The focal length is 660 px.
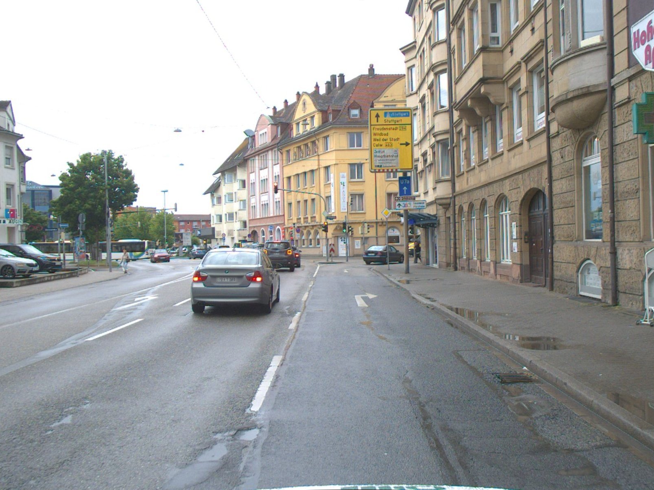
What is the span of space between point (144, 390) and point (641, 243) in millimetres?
9848

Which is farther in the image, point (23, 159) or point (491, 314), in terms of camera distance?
point (23, 159)

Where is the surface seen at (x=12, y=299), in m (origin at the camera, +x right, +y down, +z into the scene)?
(-10.87, 1.81, 23.45)

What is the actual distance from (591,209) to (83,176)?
56.5 m

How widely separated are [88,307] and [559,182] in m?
12.6

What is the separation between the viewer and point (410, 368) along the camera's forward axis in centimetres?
815

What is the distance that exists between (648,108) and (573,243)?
6.15 meters

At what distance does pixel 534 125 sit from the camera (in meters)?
19.4

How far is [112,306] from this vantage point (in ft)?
56.6

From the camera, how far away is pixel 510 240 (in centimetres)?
2257

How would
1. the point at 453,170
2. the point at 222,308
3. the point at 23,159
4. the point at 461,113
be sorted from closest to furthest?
1. the point at 222,308
2. the point at 461,113
3. the point at 453,170
4. the point at 23,159

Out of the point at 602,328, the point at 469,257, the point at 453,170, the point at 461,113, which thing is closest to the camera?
the point at 602,328

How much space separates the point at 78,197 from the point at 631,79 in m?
57.7

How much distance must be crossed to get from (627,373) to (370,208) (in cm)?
6510

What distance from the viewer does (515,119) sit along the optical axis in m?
21.6

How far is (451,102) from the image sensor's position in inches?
1231

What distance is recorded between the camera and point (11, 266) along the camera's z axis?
33.1 meters

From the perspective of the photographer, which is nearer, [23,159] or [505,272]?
[505,272]

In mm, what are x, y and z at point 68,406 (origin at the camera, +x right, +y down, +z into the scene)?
(-2455, 1458, 6403)

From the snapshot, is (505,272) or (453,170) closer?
(505,272)

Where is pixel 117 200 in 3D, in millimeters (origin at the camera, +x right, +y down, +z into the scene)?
(-20843, -4230, 66701)

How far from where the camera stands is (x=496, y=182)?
2367cm

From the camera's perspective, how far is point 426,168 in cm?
4147
